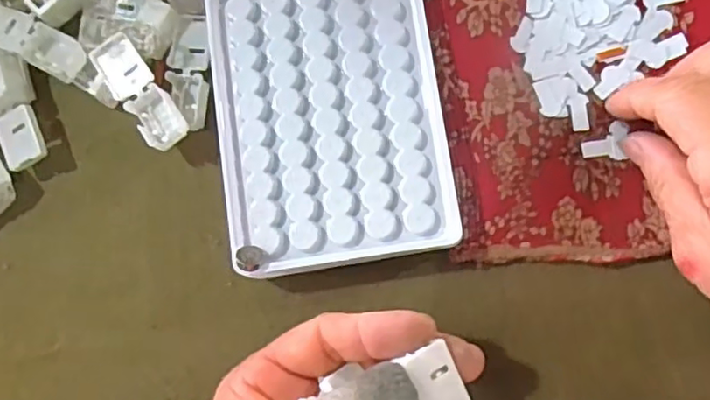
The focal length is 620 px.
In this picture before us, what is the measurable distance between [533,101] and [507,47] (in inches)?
1.05

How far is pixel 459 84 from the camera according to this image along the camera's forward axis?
276mm

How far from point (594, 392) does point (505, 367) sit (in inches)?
1.51

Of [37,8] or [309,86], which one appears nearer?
[309,86]

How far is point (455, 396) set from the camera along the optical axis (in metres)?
0.223

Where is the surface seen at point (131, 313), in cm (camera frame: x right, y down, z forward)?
(-10.2, 5.2, 28.8)

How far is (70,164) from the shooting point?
303 mm

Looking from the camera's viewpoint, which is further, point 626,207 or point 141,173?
point 141,173

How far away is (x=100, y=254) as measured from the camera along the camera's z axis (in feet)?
0.972

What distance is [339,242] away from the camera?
26.0 centimetres

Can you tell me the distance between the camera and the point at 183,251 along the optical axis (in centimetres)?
29.1

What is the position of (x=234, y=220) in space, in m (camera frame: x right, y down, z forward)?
(-0.050, 0.008, 0.262)

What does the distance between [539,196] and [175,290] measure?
0.168 meters

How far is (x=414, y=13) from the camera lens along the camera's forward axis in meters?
0.265

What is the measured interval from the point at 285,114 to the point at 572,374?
165 millimetres

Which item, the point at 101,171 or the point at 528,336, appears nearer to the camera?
the point at 528,336

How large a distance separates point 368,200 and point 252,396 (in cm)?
8.8

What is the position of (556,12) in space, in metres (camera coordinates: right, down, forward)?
(0.090, -0.083, 0.272)

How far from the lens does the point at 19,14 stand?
29.7cm

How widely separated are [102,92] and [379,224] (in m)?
0.143

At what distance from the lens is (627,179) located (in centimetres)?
26.7
